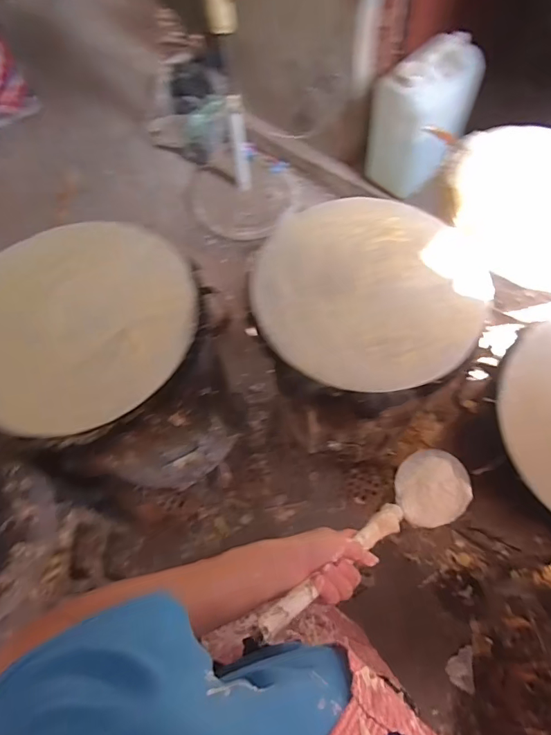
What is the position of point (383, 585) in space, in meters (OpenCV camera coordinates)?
(0.307, 0.617, 1.214)

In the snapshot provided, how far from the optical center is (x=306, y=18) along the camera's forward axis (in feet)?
4.890

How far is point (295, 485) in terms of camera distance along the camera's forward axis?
4.488 feet

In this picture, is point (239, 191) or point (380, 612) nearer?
point (380, 612)

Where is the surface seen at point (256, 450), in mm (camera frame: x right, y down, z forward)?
(-56, 260, 1381)

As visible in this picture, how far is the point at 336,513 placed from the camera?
137.1 centimetres

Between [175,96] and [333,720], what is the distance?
234.9cm

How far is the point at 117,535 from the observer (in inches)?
50.40

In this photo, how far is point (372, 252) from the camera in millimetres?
758

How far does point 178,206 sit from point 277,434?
1176 millimetres

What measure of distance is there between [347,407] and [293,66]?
148.2 cm

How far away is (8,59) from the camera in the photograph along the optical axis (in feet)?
6.888

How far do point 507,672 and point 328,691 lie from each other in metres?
1.149

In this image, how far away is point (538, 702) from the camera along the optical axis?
0.900 m

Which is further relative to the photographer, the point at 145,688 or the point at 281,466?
the point at 281,466

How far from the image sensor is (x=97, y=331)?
73.2 cm

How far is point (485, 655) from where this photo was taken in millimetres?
1151

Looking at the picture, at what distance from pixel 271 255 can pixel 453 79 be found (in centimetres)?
120.5

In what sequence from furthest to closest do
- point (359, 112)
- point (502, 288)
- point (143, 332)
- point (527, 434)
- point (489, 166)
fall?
point (359, 112)
point (489, 166)
point (502, 288)
point (143, 332)
point (527, 434)

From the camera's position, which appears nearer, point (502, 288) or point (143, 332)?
point (143, 332)

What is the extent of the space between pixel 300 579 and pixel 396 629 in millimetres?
943

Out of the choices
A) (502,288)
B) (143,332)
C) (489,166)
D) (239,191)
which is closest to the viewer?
(143,332)

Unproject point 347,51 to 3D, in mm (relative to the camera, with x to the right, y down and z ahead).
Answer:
(242, -1043, 1518)
